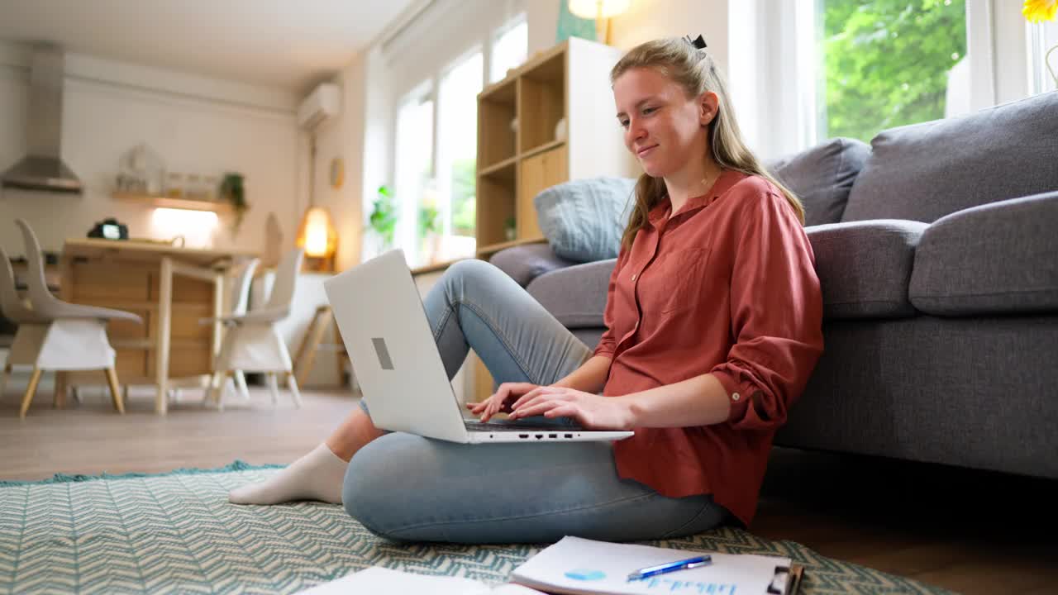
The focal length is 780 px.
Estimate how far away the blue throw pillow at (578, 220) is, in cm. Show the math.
Edge pixels: (533, 202), (634, 202)
True size ≈ 31.3 cm
Size in the image = 634 - 533 = 101 px
Depth = focal length * true size / size in the image = 780 * 31.3 / 101 = 241.7 cm
